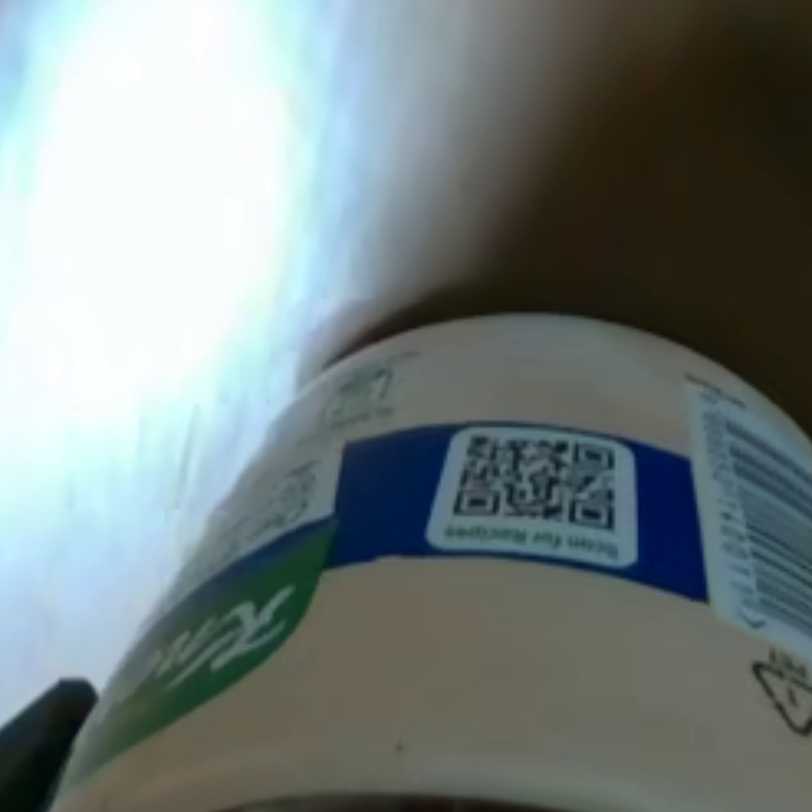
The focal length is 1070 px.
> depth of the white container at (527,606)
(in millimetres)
approx. 65mm
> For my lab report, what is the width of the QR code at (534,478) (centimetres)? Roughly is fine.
approx. 1cm
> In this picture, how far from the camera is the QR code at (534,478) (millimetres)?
approx. 76mm
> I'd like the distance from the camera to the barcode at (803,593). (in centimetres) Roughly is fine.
approx. 7cm
